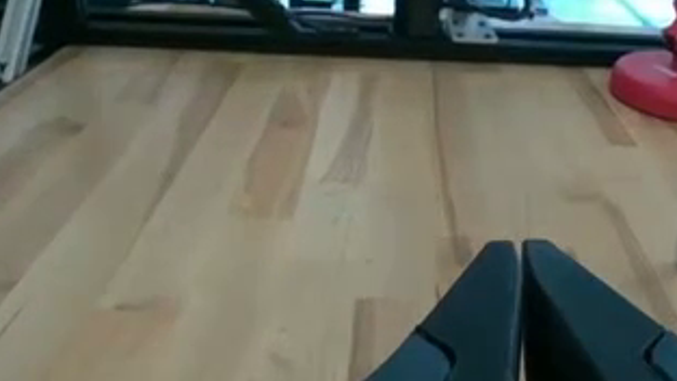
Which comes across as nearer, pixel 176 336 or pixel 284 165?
pixel 176 336

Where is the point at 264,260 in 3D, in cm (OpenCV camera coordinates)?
(-4.0, 4.0, 42.0)

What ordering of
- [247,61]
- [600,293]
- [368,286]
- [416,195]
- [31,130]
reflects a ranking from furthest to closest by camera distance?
[247,61] > [31,130] > [416,195] > [368,286] > [600,293]

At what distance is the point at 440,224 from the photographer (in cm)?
44.9

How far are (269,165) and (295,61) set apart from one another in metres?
0.235

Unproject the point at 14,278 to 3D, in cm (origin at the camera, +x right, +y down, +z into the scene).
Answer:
(-16.8, 4.6, 41.0)

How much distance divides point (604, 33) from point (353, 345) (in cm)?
57.0

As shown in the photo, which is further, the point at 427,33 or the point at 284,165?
the point at 427,33

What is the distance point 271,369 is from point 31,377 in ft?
0.340

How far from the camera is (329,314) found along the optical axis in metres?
0.374

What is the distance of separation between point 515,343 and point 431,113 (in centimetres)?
54.7

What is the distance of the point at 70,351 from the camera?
35.8cm

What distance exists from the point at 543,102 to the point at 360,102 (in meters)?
0.171

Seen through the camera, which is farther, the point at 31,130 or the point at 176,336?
the point at 31,130

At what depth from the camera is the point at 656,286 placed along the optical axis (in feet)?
1.259

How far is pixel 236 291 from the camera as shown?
39.5 centimetres

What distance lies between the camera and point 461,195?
0.483 metres

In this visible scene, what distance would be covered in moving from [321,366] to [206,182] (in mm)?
202

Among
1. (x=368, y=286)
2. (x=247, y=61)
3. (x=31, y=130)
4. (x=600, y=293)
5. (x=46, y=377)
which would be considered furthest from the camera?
(x=247, y=61)

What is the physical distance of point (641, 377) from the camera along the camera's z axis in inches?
2.45

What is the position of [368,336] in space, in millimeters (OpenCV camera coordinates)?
(16, 73, 359)

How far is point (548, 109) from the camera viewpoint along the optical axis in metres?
0.621

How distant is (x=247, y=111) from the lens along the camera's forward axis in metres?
0.614
